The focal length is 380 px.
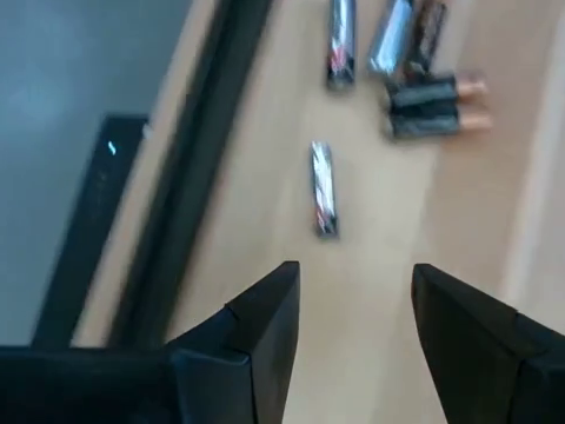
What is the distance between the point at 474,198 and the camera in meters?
0.181

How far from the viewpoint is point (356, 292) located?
0.176m

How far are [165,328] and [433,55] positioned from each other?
0.588 ft

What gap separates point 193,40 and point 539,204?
18.5 cm

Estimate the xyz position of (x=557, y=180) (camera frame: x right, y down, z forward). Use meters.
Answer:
(0.139, -0.016, 0.182)

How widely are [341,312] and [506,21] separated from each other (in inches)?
6.81

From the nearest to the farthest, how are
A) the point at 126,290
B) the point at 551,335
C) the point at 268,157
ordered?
1. the point at 551,335
2. the point at 126,290
3. the point at 268,157

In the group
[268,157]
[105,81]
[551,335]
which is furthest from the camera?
[105,81]

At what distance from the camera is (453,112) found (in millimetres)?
176

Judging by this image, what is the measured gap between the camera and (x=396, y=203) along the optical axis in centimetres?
18.0

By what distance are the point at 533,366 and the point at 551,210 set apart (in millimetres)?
163

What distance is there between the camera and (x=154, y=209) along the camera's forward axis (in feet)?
0.547

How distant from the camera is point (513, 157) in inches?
7.20

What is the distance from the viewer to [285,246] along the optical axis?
0.178m

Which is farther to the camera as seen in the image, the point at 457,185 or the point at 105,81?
the point at 105,81

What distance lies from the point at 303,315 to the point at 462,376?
0.106 m

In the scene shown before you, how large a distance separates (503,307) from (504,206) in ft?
0.418

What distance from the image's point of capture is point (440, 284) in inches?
3.38

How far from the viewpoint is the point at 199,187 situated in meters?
0.172

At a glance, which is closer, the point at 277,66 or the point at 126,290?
the point at 126,290

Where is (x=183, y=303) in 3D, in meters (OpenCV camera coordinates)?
(-0.044, 0.041, 0.175)

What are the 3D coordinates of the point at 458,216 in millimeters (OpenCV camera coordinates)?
(86, 2, 180)
